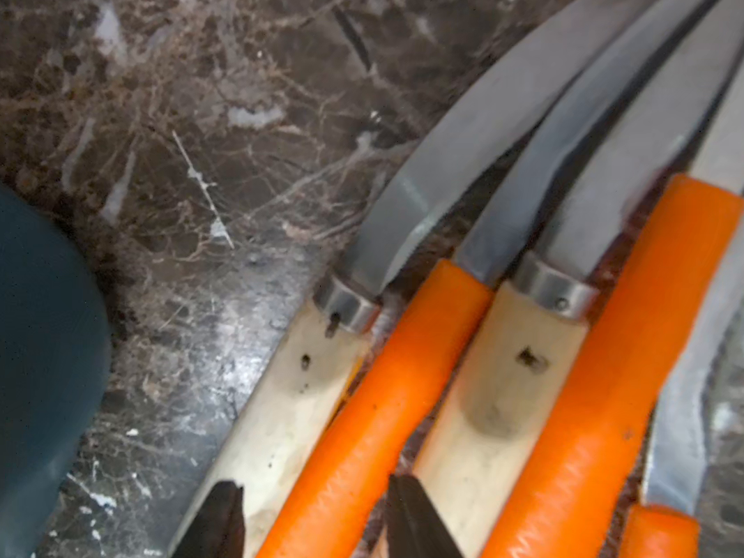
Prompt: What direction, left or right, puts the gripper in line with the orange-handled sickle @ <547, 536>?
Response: right

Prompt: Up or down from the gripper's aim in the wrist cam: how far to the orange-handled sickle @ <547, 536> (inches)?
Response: 1.0 down

